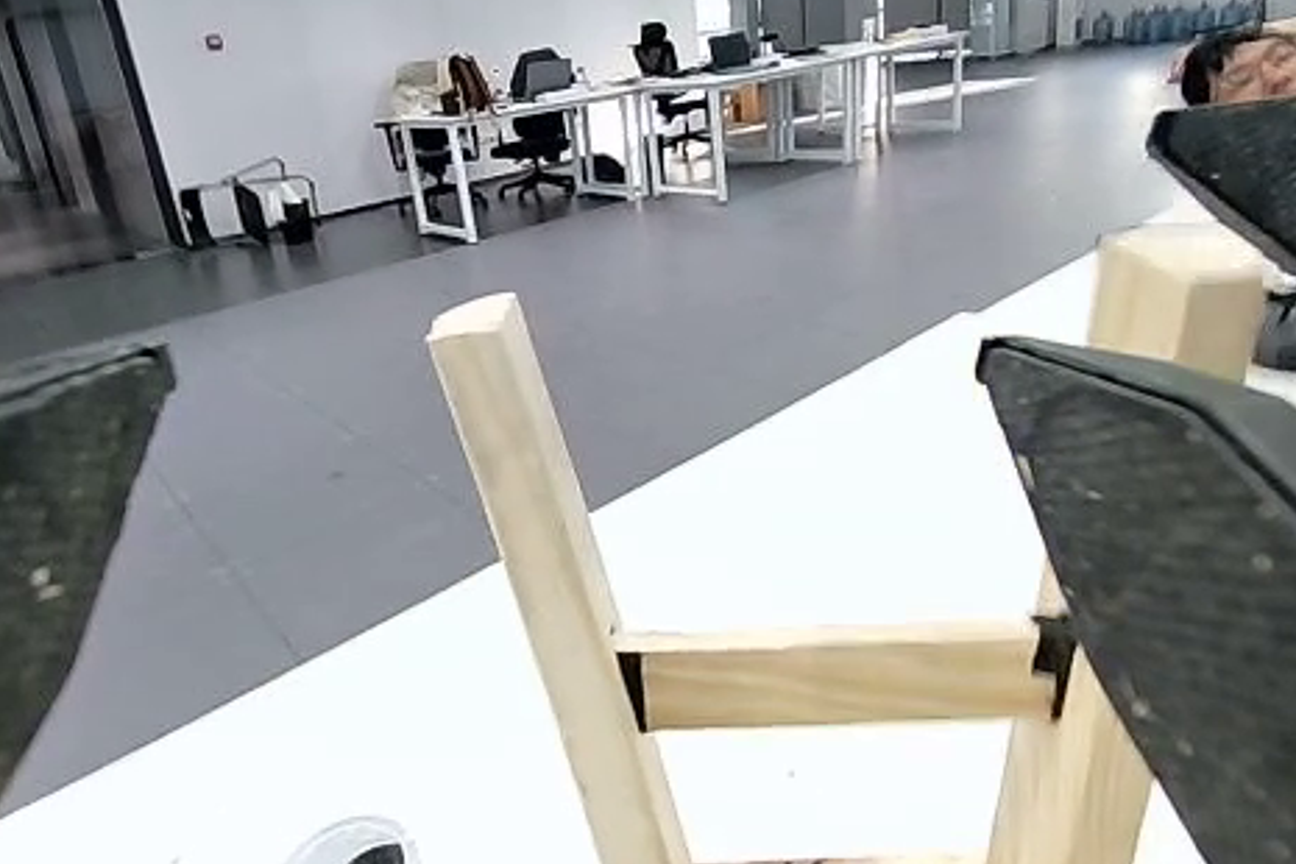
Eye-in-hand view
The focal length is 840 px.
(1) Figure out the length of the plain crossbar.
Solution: Measured end to end, the plain crossbar is approximately 0.090 metres.
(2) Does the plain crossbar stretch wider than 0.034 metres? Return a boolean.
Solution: False
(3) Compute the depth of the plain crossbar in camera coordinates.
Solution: Looking through the camera, the plain crossbar is about 0.195 metres away.
